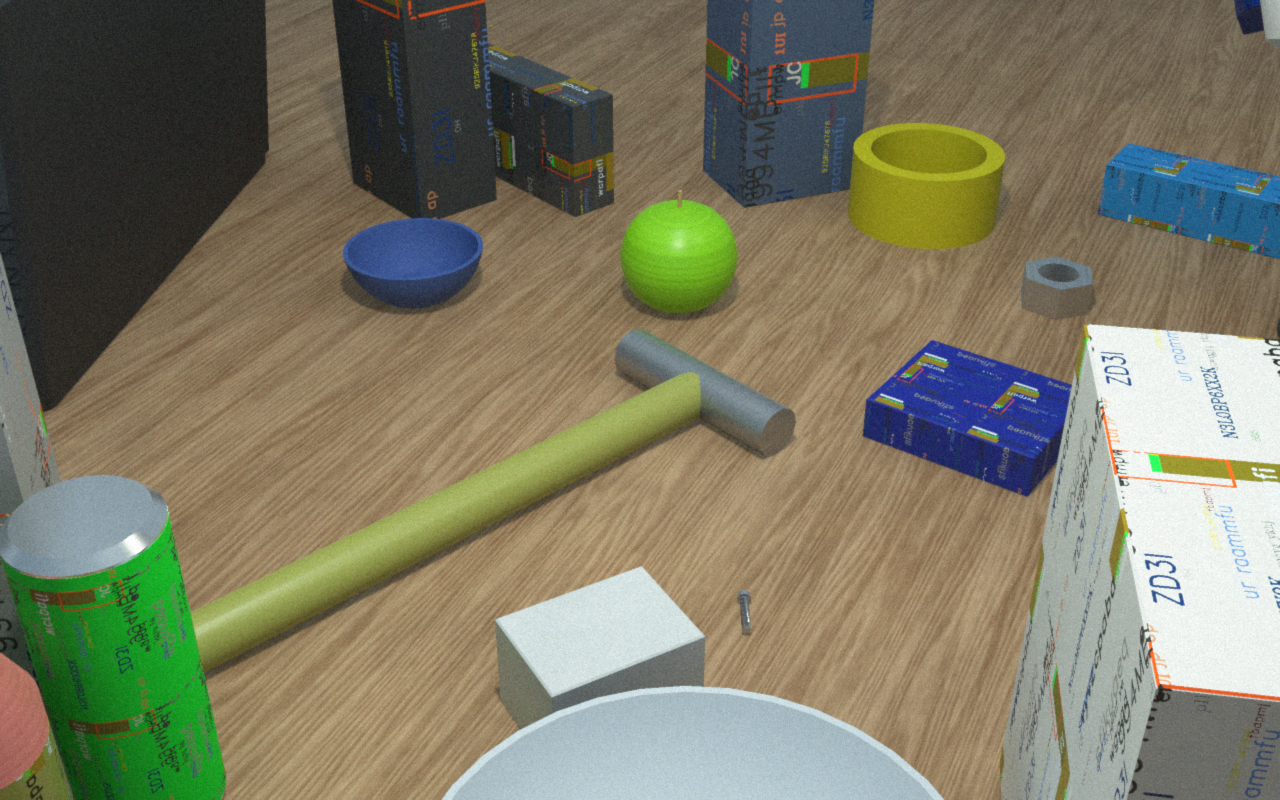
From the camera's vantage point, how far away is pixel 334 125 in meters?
1.110

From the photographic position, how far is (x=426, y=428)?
75.0 cm

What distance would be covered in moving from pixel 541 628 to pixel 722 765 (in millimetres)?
88

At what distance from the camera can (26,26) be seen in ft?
2.186

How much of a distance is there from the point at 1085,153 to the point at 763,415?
48.1 cm

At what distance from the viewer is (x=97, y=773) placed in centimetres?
49.1

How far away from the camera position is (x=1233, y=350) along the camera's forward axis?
1.418 ft

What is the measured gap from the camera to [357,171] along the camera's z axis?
39.52 inches

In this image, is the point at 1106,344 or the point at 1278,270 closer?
the point at 1106,344

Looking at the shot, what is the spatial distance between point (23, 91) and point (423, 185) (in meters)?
0.309

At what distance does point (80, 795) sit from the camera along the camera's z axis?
50.4cm

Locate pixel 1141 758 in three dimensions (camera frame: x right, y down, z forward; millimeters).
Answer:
(113, 81, 322)

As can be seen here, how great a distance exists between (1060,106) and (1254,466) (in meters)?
0.825

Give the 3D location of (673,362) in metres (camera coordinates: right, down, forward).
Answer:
(0.018, -0.020, 0.758)

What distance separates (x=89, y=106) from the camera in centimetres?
74.5

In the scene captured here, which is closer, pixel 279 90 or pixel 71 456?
pixel 71 456

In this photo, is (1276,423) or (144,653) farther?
(144,653)
